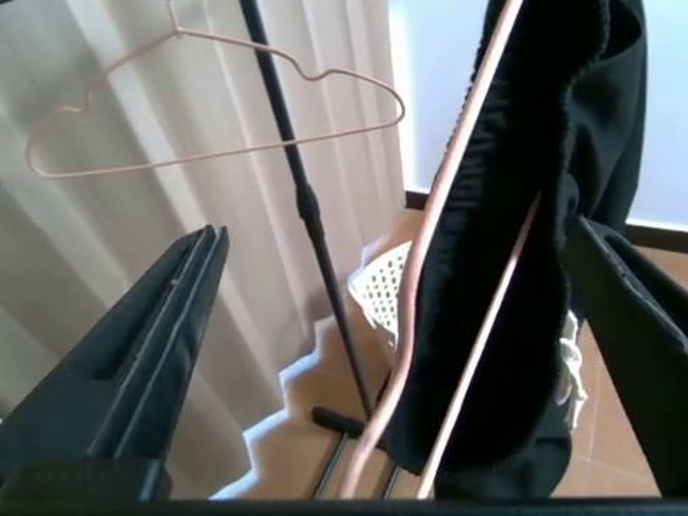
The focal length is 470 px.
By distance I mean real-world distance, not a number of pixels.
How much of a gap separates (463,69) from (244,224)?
0.90m

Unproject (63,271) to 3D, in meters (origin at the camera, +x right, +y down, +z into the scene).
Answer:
(-0.423, 0.021, 0.717)

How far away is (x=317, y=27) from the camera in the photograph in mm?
1172

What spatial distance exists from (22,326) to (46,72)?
37.8cm

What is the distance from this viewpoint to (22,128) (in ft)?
2.13

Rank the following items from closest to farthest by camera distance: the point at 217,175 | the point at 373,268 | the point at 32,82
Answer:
the point at 32,82
the point at 217,175
the point at 373,268

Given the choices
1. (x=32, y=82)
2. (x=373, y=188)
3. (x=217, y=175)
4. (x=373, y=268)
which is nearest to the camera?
(x=32, y=82)

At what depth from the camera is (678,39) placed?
45.31 inches

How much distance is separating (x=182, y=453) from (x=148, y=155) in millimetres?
687

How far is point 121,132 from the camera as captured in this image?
75.3 centimetres

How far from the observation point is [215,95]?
93.2 cm

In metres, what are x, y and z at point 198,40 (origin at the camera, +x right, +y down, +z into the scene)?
(-0.267, -0.400, 0.868)

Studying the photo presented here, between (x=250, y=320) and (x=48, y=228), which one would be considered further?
(x=250, y=320)

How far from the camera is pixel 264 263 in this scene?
1191mm

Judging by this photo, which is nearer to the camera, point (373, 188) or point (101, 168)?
point (101, 168)

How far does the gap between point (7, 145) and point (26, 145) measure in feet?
0.09

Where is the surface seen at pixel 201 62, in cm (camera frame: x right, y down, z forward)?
(-26.7, -36.8, 88.5)

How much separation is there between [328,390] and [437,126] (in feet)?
3.23

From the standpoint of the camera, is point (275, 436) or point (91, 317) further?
point (275, 436)

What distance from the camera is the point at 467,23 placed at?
139.5cm

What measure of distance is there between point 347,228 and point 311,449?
68.4 centimetres

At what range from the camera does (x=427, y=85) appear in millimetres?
1584

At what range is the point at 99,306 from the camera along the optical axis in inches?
30.56
